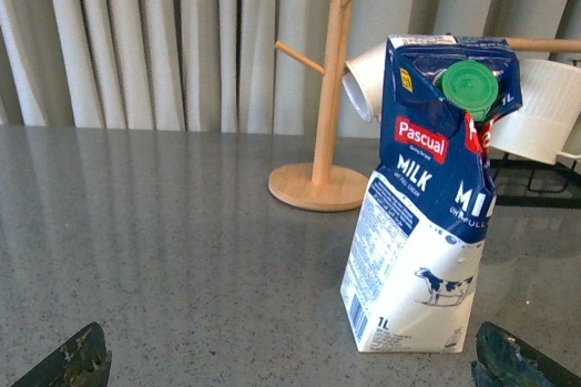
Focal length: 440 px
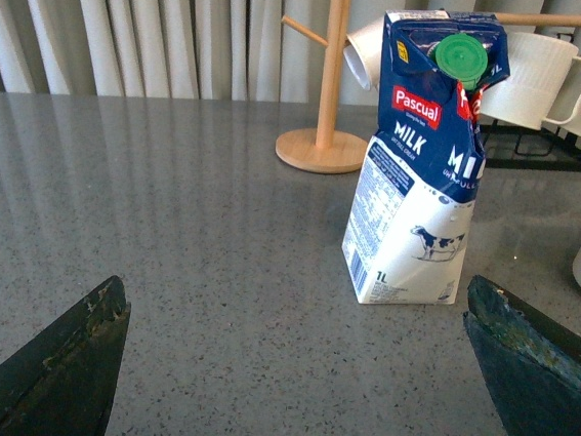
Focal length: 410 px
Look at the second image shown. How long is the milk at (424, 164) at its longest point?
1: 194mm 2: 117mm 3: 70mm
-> 1
